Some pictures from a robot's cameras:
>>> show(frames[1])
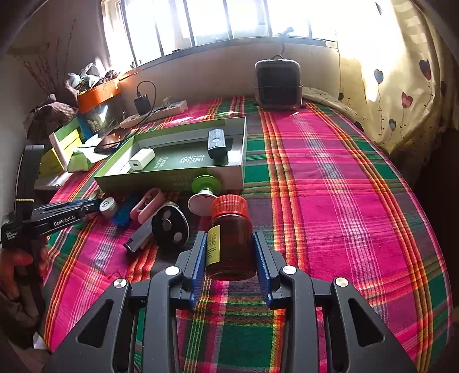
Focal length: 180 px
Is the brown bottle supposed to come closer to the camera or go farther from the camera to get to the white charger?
farther
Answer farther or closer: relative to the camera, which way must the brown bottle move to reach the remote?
farther
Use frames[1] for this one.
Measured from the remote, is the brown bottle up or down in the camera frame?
down
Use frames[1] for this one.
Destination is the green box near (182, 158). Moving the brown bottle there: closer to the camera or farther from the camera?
farther
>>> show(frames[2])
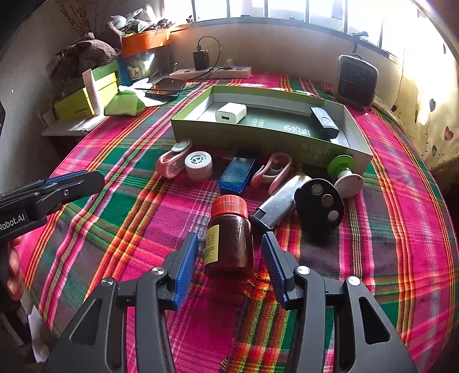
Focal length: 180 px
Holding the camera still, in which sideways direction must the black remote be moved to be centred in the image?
left
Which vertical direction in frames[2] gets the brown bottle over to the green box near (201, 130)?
up
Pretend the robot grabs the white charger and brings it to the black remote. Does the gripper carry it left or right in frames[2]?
right
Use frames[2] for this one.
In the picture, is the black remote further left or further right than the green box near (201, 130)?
right
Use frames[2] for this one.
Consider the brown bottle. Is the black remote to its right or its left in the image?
right
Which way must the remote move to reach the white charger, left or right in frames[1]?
left
